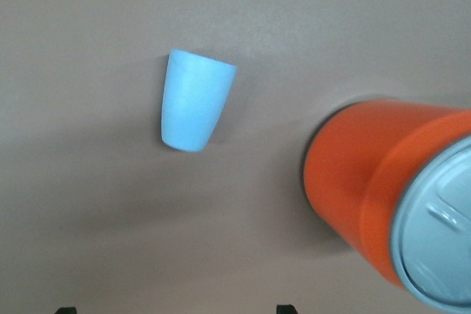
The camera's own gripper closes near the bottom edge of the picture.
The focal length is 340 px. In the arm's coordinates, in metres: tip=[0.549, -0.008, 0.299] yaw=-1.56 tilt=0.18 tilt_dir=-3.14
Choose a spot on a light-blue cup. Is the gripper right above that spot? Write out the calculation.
Light-blue cup: pixel (198, 82)
Spot straight below the gripper: (189, 167)
Offset right in the image ≈ 0.014 m
Offset up in the image ≈ 0.109 m
Image right, in the arm's axes = (cos(yaw), sin(yaw)) = (cos(-1.56), sin(-1.56)) = (0.011, -1.000)
Image up, in the arm's axes = (-sin(yaw), cos(yaw)) = (1.000, 0.011)
Move = offset right × image right + offset up × image up = 0.014 × (0.011, -1.000) + 0.109 × (1.000, 0.011) = (0.109, -0.013) m
Target = tip + move = (0.549, -0.008) + (0.109, -0.013) = (0.658, -0.021) m
Distance to move = √(0.109² + (-0.013)²) = 0.110 m
Lined up (within 0.02 m)? 0.110 ≥ 0.02, so no
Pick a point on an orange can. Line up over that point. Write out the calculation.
Orange can: pixel (387, 163)
Spot straight below the gripper: (189, 167)
Offset right in the image ≈ 0.172 m
Offset up in the image ≈ 0.041 m
Image right, in the arm's axes = (cos(yaw), sin(yaw)) = (cos(-1.56), sin(-1.56)) = (0.011, -1.000)
Image up, in the arm's axes = (-sin(yaw), cos(yaw)) = (1.000, 0.011)
Move = offset right × image right + offset up × image up = 0.172 × (0.011, -1.000) + 0.041 × (1.000, 0.011) = (0.043, -0.172) m
Target = tip + move = (0.549, -0.008) + (0.043, -0.172) = (0.592, -0.180) m
Distance to move = √(0.043² + (-0.172)²) = 0.177 m
Already lined up (within 0.02 m)? 0.177 ≥ 0.02, so no
